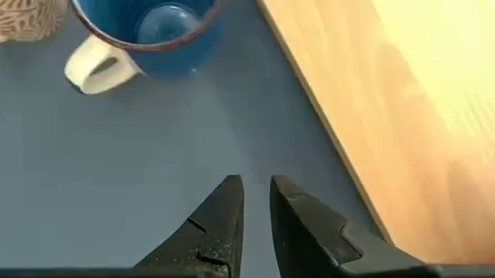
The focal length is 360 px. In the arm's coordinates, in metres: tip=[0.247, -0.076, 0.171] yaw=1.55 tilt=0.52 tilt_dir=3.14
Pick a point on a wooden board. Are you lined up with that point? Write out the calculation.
Wooden board: pixel (431, 80)
Spot straight below the gripper: (249, 195)
Error right in the image ≈ 0.128 m
Error up in the image ≈ 0.079 m
Image right, in the arm's axes = (cos(yaw), sin(yaw)) = (cos(1.55), sin(1.55)) = (0.021, 1.000)
Image up, in the arm's axes = (-sin(yaw), cos(yaw)) = (-1.000, 0.021)
Move = error right · image right + error up · image up = 0.128 · (0.021, 1.000) + 0.079 · (-1.000, 0.021) = (-0.076, 0.130) m
Target = tip + move = (0.247, -0.076) + (-0.076, 0.130) = (0.171, 0.054) m
Length of the move = √((-0.076)² + 0.130²) = 0.151 m
Lined up (within 0.02 m)? 0.151 ≥ 0.02, so no
